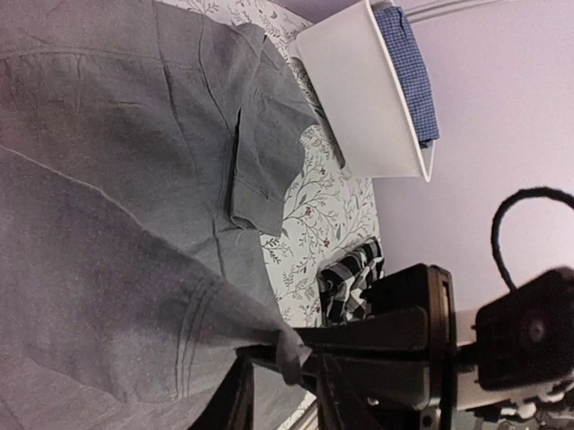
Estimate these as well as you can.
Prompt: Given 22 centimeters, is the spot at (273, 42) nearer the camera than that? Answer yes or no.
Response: No

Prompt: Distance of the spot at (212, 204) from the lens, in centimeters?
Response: 33.4 centimeters

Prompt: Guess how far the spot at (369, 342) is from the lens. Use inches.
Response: 4.5 inches

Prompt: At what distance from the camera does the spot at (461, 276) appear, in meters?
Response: 0.687 meters

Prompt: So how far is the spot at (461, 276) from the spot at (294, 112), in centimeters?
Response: 59.4 centimeters

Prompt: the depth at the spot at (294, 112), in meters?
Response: 0.446 meters

